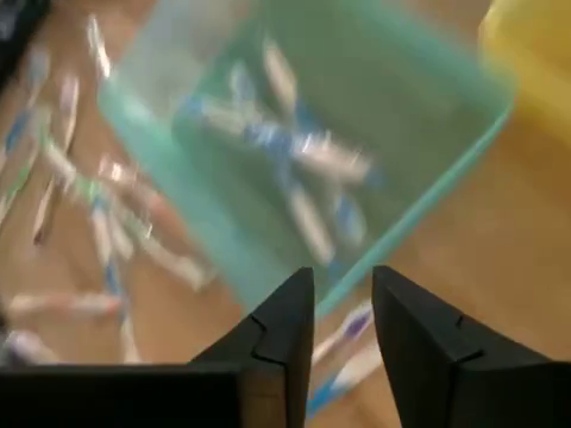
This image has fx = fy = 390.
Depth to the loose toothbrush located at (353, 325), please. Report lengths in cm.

That's 25.8 cm.

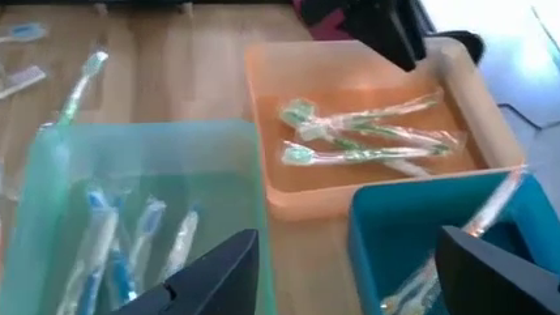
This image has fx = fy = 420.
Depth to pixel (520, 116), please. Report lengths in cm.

That's 168.0 cm.

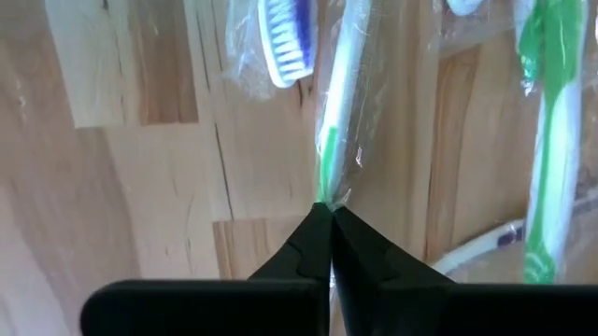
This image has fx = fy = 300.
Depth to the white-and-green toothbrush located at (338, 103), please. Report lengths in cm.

That's 10.8 cm.

